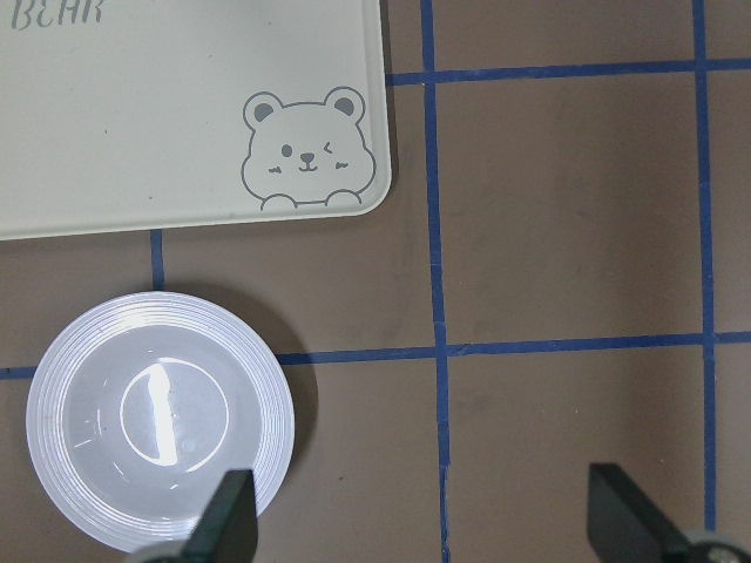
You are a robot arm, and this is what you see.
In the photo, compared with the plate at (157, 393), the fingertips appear lower.
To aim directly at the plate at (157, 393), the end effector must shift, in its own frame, down.
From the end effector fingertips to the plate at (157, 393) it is 37.9 centimeters.
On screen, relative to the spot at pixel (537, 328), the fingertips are lower.
